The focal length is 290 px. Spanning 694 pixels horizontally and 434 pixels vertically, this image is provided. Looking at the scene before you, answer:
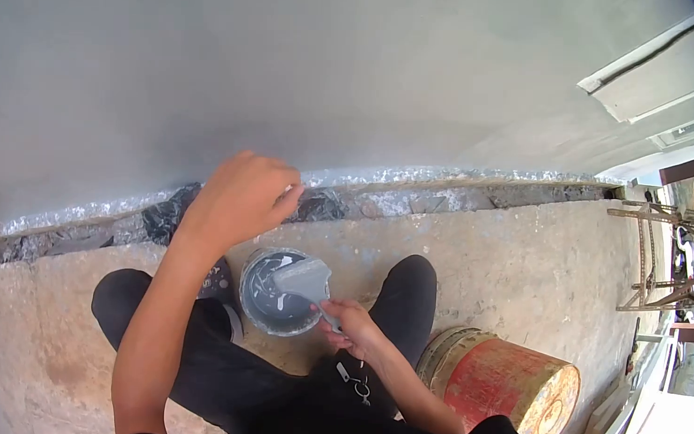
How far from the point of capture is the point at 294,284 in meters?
0.47

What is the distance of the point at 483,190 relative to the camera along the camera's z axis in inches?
44.53

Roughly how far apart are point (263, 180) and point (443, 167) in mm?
801

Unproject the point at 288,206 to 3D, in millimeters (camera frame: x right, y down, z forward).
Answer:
(-60, -11, 292)

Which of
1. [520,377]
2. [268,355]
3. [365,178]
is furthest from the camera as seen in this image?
[365,178]

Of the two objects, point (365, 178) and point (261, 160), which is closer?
point (261, 160)

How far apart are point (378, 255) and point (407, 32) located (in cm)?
65.1

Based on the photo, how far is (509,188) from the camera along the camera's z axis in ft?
3.89

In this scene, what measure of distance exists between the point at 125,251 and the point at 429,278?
82.9cm

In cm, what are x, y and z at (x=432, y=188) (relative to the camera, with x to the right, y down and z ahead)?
(32.4, -10.8, 104.8)

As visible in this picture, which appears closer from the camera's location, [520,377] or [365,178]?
[520,377]

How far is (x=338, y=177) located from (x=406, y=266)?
328 millimetres

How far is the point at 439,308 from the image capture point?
0.85 metres

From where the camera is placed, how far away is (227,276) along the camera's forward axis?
66.5 cm

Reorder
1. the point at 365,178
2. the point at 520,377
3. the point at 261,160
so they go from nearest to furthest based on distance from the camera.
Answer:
the point at 261,160 → the point at 520,377 → the point at 365,178

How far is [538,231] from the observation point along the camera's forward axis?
1.03 m

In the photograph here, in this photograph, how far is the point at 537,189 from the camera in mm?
1250

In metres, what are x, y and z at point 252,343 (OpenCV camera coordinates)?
(-0.255, 0.346, 0.701)

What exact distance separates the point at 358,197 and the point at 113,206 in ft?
2.60

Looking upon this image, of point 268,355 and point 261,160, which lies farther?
point 268,355

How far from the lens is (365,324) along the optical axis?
1.257 feet

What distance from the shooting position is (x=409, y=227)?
86.7 centimetres

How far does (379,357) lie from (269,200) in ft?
0.89
